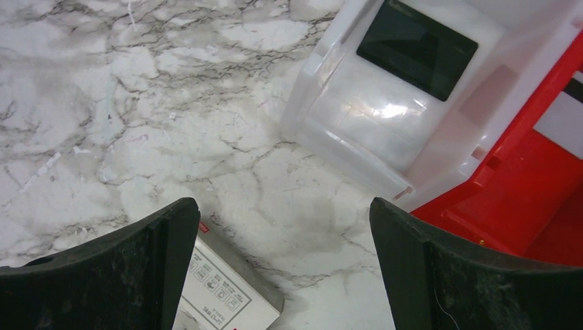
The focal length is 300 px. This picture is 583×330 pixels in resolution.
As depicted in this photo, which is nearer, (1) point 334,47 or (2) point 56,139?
(1) point 334,47

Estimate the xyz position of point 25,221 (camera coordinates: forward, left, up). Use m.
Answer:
(0.291, 0.264, -0.054)

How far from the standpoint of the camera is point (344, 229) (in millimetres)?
265

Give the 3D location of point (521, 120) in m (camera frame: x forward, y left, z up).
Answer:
(0.170, -0.131, 0.027)

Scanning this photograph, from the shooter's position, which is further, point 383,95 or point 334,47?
point 383,95

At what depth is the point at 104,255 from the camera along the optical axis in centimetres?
7.9

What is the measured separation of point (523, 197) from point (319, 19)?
227mm

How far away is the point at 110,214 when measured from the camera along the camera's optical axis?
0.28 m

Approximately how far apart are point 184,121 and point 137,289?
0.20 m

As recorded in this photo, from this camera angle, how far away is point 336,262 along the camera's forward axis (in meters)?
0.27

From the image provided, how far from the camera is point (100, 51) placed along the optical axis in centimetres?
26.9

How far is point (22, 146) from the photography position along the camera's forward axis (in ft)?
0.93

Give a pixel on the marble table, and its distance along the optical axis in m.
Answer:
[137,103], 0.271 m

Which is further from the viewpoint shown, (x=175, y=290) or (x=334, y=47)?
(x=334, y=47)

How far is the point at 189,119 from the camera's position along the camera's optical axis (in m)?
0.27

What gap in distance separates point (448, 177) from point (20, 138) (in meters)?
0.37

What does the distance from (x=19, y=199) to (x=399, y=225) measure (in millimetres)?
357

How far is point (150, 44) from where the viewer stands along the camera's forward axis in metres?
0.27

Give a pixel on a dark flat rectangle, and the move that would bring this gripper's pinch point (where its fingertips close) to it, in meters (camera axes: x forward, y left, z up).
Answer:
(416, 47), offset (0.094, -0.106, 0.117)
